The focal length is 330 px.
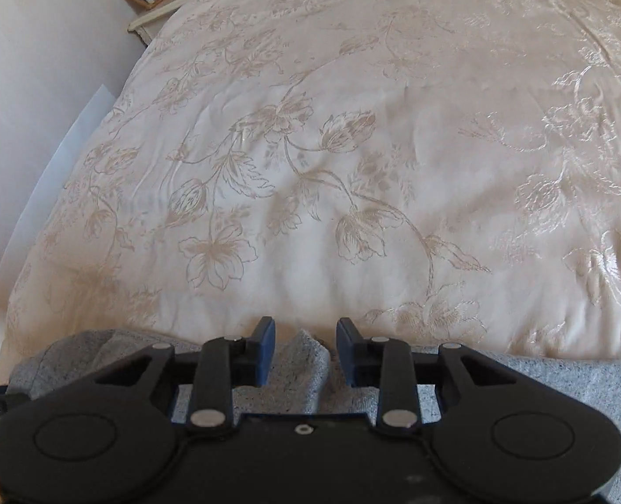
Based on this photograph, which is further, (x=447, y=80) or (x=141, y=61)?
(x=141, y=61)

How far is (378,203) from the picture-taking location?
265mm

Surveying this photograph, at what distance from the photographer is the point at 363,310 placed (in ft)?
0.774

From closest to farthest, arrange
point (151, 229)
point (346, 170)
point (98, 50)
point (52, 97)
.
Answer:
point (346, 170) < point (151, 229) < point (52, 97) < point (98, 50)

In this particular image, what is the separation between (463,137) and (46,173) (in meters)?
1.330

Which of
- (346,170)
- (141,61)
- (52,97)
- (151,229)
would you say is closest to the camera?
(346,170)

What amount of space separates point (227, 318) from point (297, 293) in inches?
2.52

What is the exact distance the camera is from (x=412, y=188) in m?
0.261

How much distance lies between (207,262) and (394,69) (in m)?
0.294

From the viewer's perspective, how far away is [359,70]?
339 mm

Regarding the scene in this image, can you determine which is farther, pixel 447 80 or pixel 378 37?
pixel 378 37

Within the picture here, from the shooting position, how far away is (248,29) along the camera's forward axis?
1.549 feet

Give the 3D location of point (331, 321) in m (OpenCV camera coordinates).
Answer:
(0.016, 0.052, 0.240)

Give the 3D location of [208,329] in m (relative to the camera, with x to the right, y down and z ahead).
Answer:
(-0.087, 0.067, 0.265)

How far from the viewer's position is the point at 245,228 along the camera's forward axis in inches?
11.61

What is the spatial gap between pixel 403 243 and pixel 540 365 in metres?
0.139

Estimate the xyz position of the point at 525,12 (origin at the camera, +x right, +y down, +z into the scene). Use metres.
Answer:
(0.345, -0.378, 0.325)

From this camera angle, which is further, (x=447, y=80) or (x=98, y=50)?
(x=98, y=50)

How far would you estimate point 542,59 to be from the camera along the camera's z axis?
0.277 metres

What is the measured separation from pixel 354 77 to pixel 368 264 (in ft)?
0.749

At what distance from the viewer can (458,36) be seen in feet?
1.073

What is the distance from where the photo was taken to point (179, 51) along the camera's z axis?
0.517 metres

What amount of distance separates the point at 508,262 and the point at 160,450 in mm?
245
